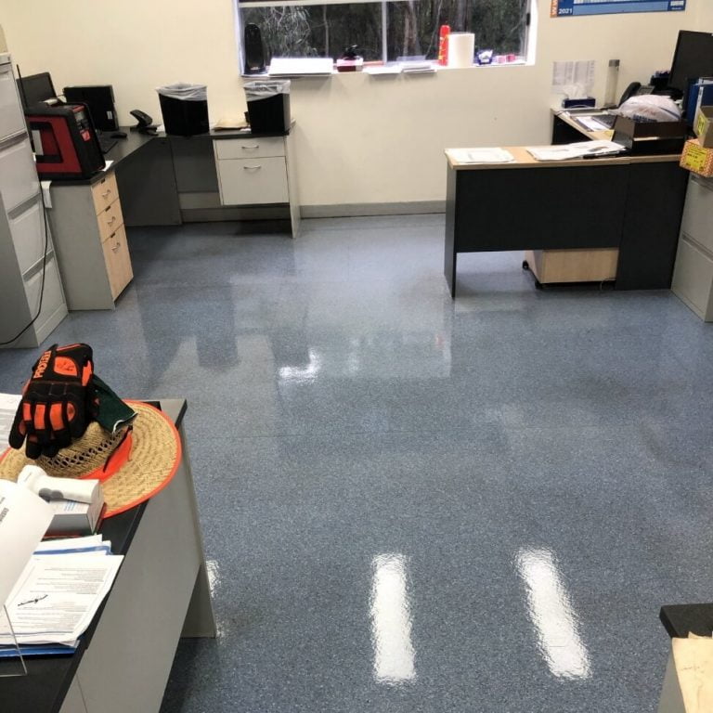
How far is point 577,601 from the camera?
6.52 feet

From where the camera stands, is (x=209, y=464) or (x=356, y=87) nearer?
(x=209, y=464)

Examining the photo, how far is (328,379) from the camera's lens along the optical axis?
3.24 meters

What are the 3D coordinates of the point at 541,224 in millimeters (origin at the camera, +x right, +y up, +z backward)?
(1068, 763, -3904)

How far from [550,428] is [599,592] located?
2.94 feet

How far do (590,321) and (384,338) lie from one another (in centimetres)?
116

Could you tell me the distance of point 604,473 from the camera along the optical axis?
2521 mm

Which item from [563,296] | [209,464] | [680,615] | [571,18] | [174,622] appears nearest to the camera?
[680,615]

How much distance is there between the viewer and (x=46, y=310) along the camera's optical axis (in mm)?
3781

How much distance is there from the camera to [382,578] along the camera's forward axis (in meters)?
2.08

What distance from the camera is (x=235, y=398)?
3.10 m

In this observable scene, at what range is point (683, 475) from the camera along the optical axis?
2492 mm

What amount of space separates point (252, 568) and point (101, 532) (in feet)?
3.31

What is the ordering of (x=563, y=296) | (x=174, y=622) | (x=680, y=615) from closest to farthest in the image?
(x=680, y=615) → (x=174, y=622) → (x=563, y=296)

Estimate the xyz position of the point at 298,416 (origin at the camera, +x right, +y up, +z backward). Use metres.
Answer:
(-0.25, -0.26, -2.95)

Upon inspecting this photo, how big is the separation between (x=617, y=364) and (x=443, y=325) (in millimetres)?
943

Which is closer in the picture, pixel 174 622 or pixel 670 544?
pixel 174 622

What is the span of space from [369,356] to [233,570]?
1.54 meters

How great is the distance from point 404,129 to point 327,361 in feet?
9.21

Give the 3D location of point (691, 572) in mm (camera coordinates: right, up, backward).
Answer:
(1019, -657, -2062)

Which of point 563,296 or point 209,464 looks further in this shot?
point 563,296

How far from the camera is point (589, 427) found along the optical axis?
2803 mm

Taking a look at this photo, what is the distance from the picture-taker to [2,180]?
130 inches
